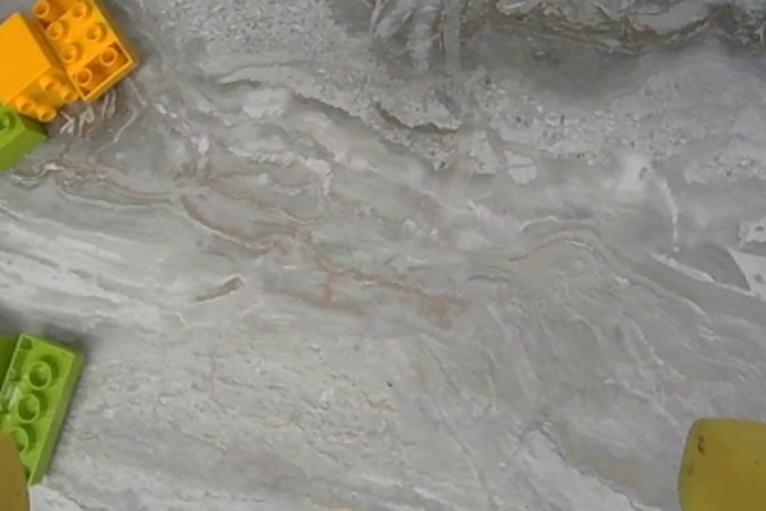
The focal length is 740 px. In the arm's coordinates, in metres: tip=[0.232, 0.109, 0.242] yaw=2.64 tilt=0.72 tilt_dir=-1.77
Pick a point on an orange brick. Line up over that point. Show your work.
Orange brick: pixel (16, 59)
Spot straight below the gripper: (491, 389)
Error right in the image ~ -0.218 m
Error up in the image ~ 0.160 m
Image right, in the arm's axes = (cos(yaw), sin(yaw)) = (cos(2.64), sin(2.64)) = (-0.877, 0.481)
Image up, in the arm's axes = (-sin(yaw), cos(yaw)) = (-0.481, -0.877)
Move = error right * image right + error up * image up = -0.218 * (-0.877, 0.481) + 0.160 * (-0.481, -0.877) = (0.114, -0.245) m
Goal = tip + move = (0.232, 0.109) + (0.114, -0.245) = (0.346, -0.136) m
Distance to move = sqrt(0.114**2 + (-0.245)**2) = 0.270 m
Lined up before the move (within 0.02 m)? 0.270 >= 0.02, so no
